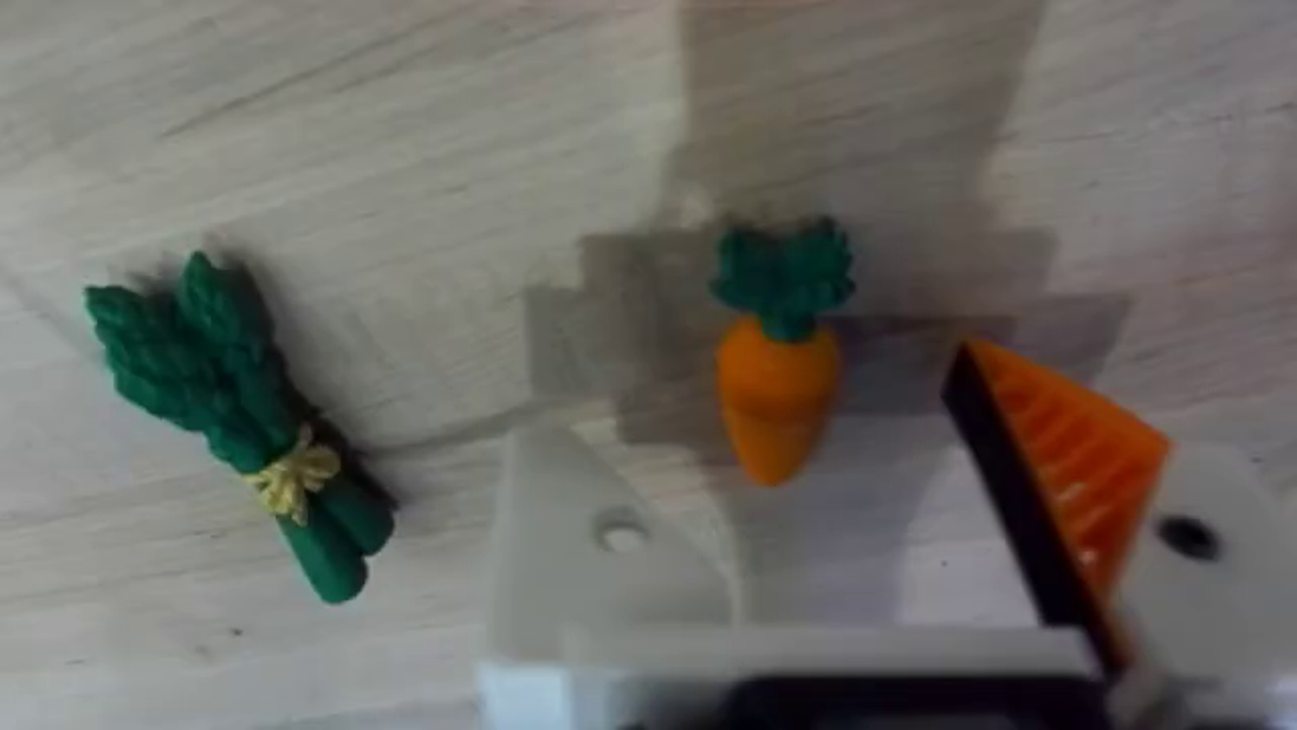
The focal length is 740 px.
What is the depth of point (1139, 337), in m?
0.193
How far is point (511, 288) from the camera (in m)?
0.183
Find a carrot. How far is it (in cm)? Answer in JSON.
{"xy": [781, 282], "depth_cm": 16.2}
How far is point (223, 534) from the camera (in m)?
0.223
